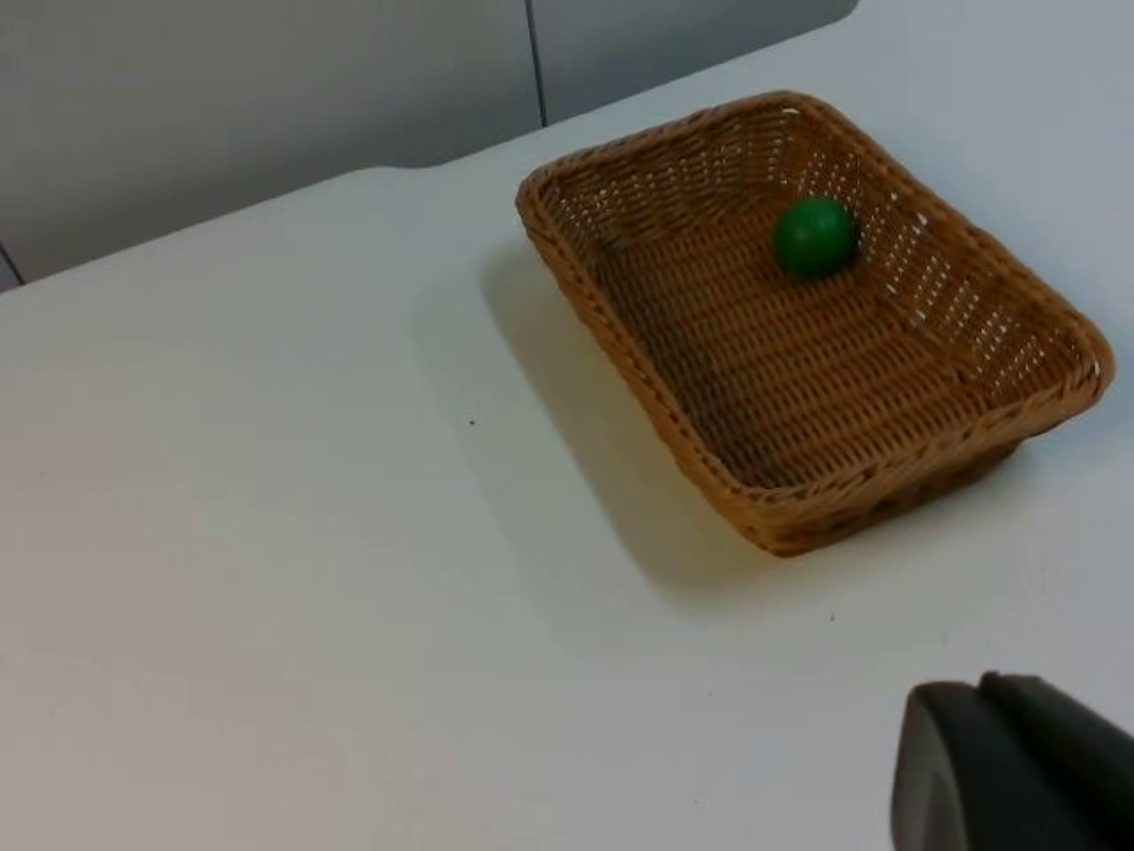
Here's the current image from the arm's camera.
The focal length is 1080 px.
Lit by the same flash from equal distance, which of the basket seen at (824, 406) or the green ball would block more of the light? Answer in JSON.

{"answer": "the basket"}

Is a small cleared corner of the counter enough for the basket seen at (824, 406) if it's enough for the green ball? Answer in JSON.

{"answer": "no"}

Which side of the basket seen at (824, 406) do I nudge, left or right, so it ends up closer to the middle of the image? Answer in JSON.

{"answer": "right"}

